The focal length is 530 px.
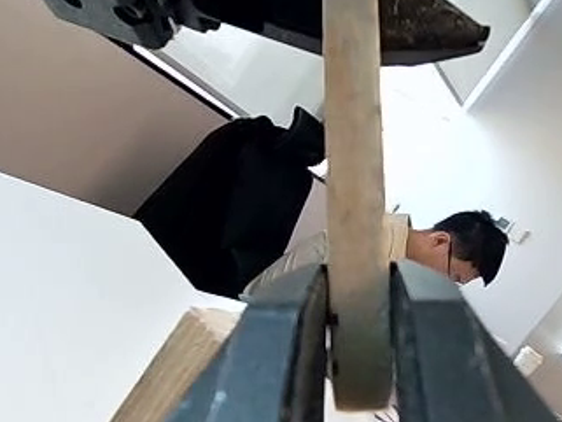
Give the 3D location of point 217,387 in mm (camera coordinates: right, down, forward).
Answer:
(-8, 22, 67)

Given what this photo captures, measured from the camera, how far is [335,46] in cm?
11.4

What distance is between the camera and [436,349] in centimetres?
6.6

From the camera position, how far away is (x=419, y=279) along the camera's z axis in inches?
3.46

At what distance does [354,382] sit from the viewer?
0.322 feet

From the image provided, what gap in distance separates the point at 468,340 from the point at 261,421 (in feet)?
0.093

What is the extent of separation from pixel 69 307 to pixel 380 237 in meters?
0.578

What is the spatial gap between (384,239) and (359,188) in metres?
0.011

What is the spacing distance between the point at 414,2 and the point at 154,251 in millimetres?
819

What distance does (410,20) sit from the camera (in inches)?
6.18

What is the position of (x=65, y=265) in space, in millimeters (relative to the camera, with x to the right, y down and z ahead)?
(-256, 68, 701)

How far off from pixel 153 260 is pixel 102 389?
373 millimetres

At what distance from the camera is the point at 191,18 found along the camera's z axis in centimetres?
17.9

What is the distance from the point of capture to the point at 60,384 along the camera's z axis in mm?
495

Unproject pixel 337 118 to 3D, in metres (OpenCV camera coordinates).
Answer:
(0.012, -0.019, 0.111)

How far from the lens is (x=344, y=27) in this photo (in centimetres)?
11.5

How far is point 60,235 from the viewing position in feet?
2.520
